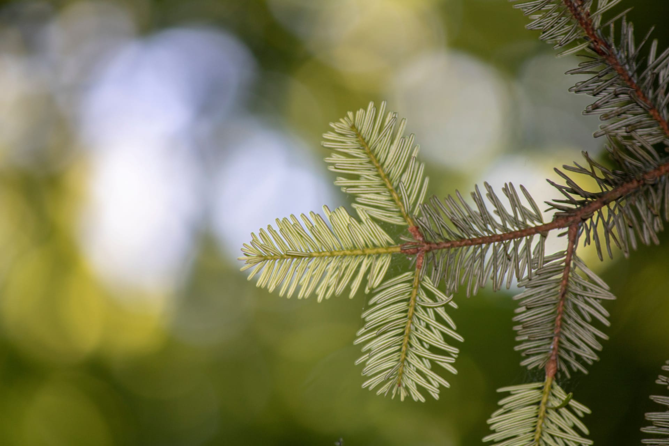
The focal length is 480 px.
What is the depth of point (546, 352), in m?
0.217
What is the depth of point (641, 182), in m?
0.199
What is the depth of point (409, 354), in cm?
22.2
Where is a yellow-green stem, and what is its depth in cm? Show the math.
Pixel: (330, 253)
Endpoints: (239, 258), (401, 248)
Span in pixels = √((401 − 239)² + (258 − 248)²) = 162 px
Actual span ≈ 7.4 cm
Distance = focal length × actual span / span in pixels = 480 × 7.4 / 162 = 21.9 cm
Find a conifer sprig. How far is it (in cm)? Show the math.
Pixel: (320, 254)
Endpoints: (241, 259), (399, 247)
Span in pixels = √((399 − 241)² + (259 − 247)²) = 158 px
Actual span ≈ 7.2 cm
Distance = focal length × actual span / span in pixels = 480 × 7.2 / 158 = 21.9 cm
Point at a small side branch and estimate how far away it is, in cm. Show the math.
Pixel: (560, 302)
Endpoints: (547, 379), (575, 223)
Span in pixels = √((575 − 547)² + (379 − 223)²) = 158 px
Actual span ≈ 7.0 cm
Distance = focal length × actual span / span in pixels = 480 × 7.0 / 158 = 21.3 cm
